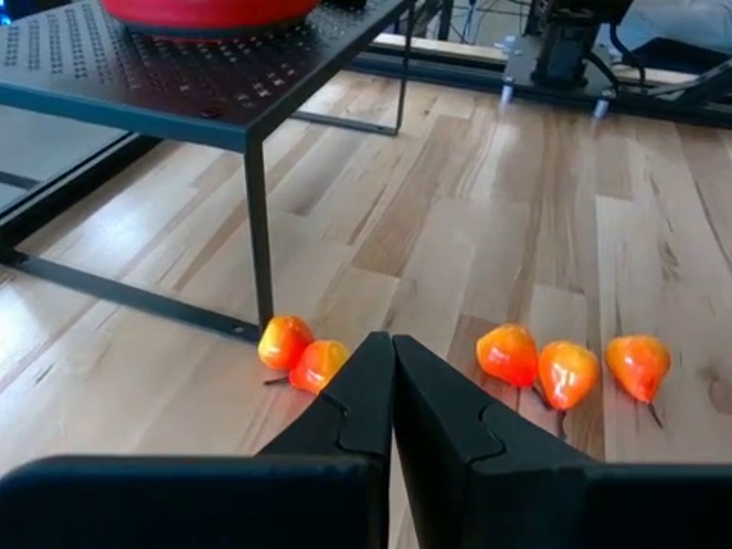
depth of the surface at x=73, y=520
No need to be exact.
~34 millimetres
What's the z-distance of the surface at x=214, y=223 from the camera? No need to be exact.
~384 millimetres
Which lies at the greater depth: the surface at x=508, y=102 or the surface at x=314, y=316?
The surface at x=508, y=102
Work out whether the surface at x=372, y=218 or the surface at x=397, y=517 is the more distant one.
The surface at x=372, y=218
